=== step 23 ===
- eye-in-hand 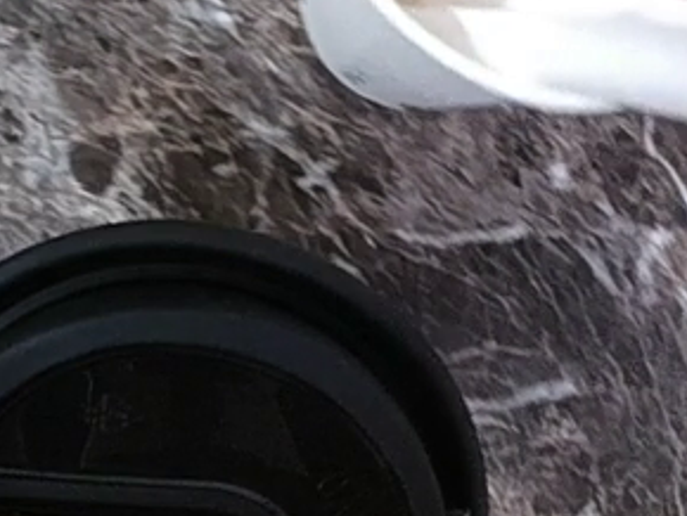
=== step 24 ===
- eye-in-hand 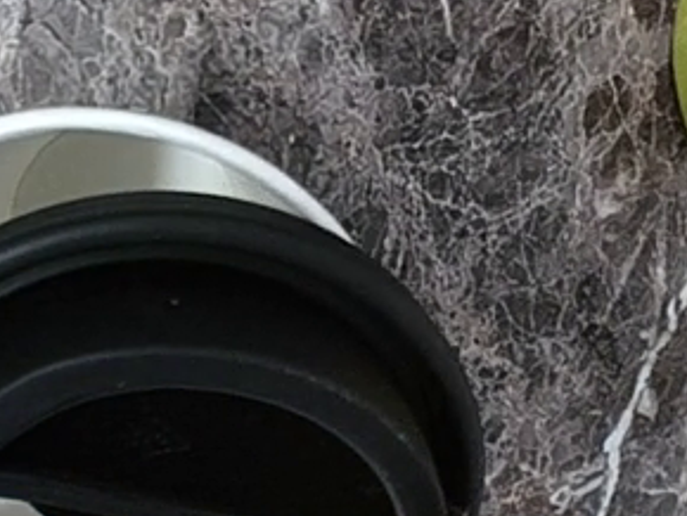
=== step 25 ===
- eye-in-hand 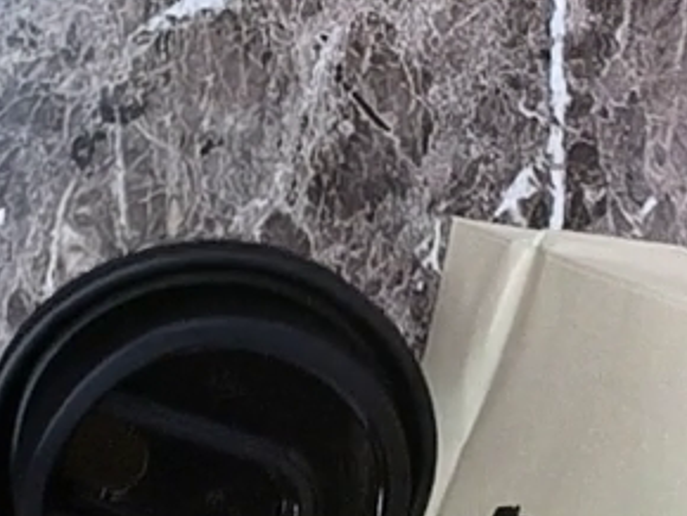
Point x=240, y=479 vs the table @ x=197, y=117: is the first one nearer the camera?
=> yes
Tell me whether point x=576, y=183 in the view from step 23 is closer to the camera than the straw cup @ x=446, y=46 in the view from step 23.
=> no
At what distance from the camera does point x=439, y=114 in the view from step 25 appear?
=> 26.2 centimetres
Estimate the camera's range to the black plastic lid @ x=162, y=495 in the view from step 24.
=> 8.5 centimetres
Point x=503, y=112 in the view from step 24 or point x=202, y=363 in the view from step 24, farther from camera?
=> point x=503, y=112 in the view from step 24
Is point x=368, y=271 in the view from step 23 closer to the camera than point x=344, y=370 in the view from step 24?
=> no
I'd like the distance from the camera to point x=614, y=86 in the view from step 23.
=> 11.1 centimetres
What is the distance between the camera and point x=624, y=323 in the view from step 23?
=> 25.6 centimetres
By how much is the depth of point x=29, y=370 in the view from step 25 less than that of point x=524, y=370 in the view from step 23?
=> 11.5 centimetres
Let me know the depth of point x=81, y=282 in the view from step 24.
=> 8.5 centimetres
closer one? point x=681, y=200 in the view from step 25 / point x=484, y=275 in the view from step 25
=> point x=484, y=275 in the view from step 25
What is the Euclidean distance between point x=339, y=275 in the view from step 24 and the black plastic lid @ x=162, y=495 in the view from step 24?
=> 3.2 centimetres
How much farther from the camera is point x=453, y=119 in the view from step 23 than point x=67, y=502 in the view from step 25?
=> 10.9 centimetres
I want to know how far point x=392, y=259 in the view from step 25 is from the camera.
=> 26.6 centimetres
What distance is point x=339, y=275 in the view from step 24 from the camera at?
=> 9.5 centimetres
